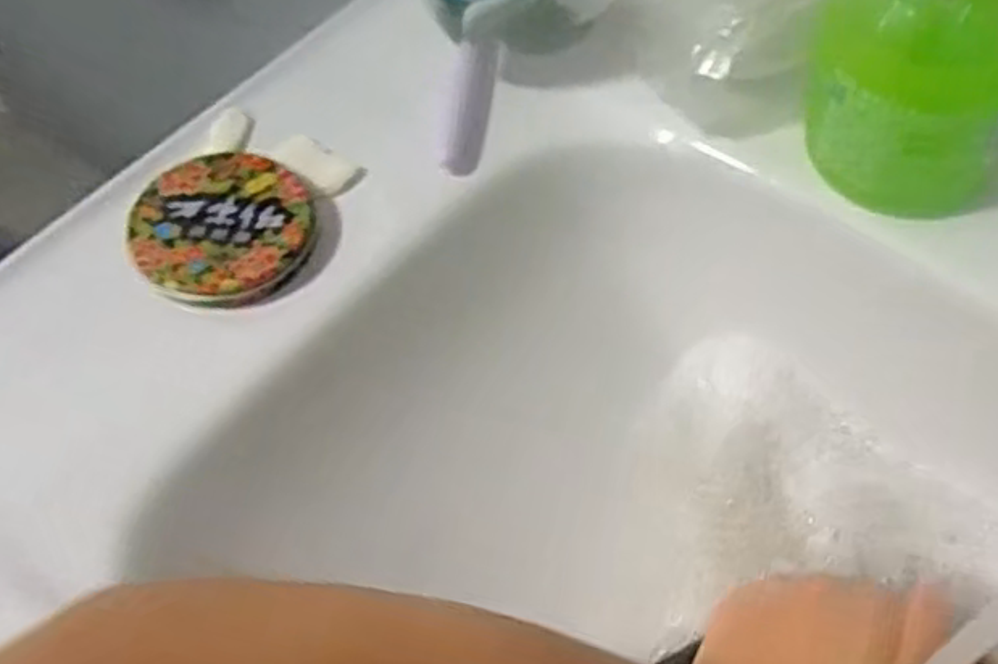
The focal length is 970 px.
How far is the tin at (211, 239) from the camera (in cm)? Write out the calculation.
Edges: (125, 226), (321, 226)
Physical span ≈ 8.1 cm
Apparent span = 321 − 125 = 196 px
Distance from the camera = focal length × physical span ÷ apparent span = 970 × 8.1 ÷ 196 = 40.1 cm
